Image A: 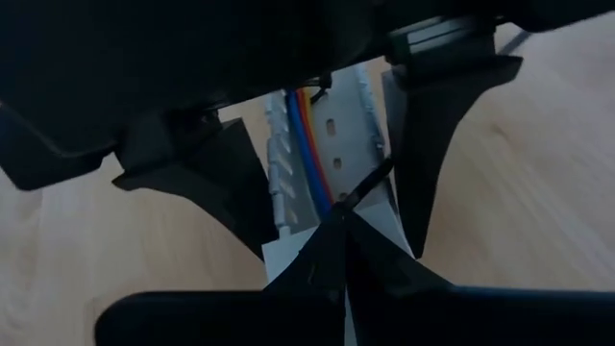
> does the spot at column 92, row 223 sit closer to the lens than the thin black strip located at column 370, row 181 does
Nope
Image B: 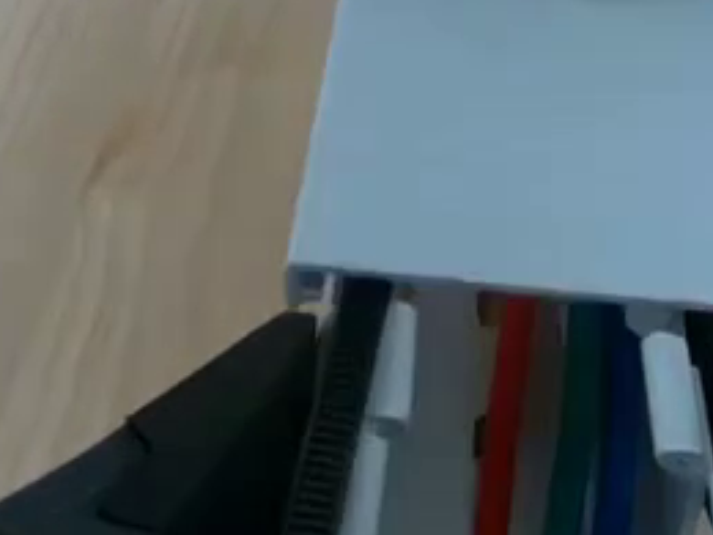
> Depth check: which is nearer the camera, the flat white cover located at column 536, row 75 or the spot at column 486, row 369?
The flat white cover located at column 536, row 75
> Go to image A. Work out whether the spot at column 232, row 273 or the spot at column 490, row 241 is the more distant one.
The spot at column 232, row 273
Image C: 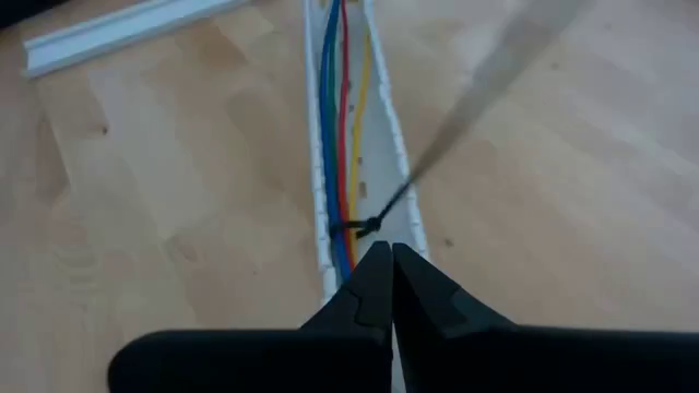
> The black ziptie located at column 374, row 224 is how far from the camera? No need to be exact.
23 cm
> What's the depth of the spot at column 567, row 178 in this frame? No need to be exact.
23 cm
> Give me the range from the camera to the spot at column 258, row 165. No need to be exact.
27 cm
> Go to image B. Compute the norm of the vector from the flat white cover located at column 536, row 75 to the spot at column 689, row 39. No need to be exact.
2 cm
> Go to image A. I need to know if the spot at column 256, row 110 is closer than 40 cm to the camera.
Yep
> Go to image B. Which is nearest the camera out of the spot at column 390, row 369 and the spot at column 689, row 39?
The spot at column 390, row 369
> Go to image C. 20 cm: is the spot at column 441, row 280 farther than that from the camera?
Nope
